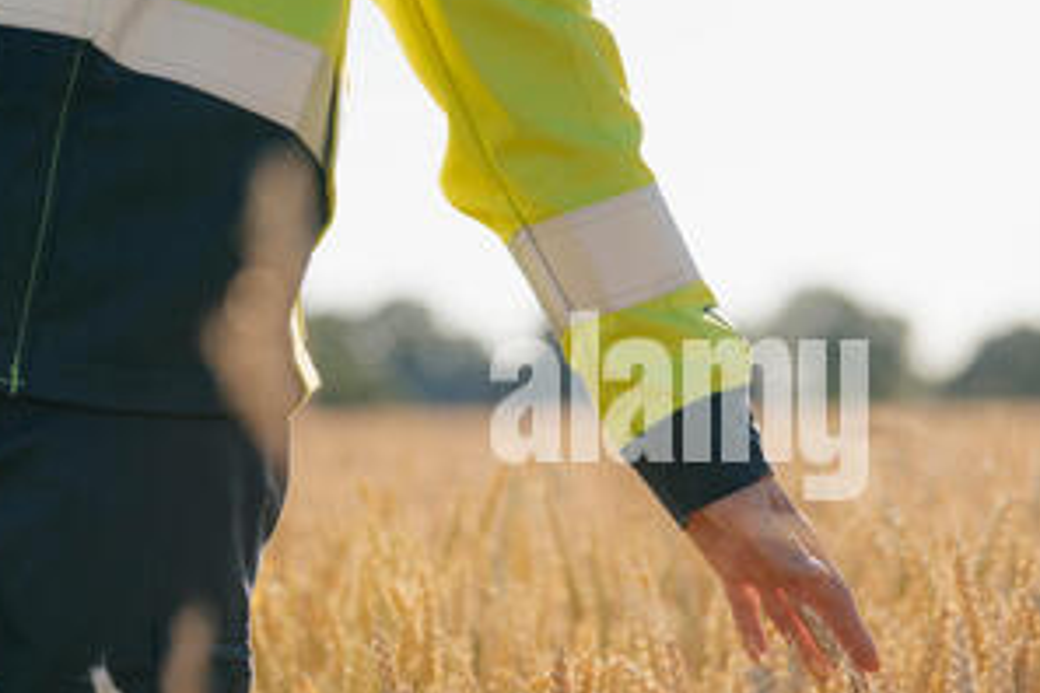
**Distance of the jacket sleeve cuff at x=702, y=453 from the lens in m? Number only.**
1.94

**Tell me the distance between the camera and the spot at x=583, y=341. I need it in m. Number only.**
1.99

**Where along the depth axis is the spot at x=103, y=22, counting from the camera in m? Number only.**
1.87

